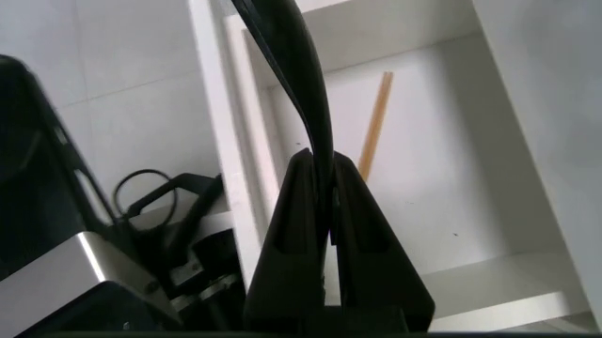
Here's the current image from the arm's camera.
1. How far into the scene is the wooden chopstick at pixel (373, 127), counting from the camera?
0.383 meters
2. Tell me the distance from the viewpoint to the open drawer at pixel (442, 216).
0.357 meters
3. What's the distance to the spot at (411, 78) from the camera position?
0.378 meters
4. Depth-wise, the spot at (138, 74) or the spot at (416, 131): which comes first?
The spot at (416, 131)
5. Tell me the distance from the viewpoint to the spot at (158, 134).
0.772 meters
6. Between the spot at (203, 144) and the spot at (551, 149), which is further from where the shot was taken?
The spot at (203, 144)
